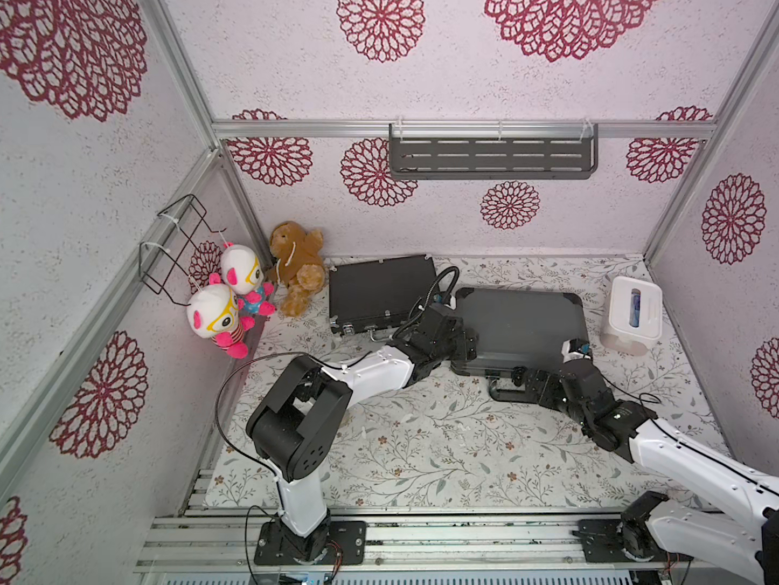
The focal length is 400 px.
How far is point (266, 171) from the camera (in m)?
1.046
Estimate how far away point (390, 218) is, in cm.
117.4
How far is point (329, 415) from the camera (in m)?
0.484
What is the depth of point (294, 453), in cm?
47.7
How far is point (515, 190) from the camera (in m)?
1.114
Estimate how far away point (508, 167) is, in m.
0.956
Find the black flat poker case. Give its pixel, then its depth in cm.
(370, 295), 108.7 cm
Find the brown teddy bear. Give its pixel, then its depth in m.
(299, 261), 1.114 m
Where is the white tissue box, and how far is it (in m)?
(632, 316), 1.022 m
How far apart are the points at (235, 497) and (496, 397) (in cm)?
58.6
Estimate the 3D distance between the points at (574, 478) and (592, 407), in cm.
27.3
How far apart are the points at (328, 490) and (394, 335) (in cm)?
35.7
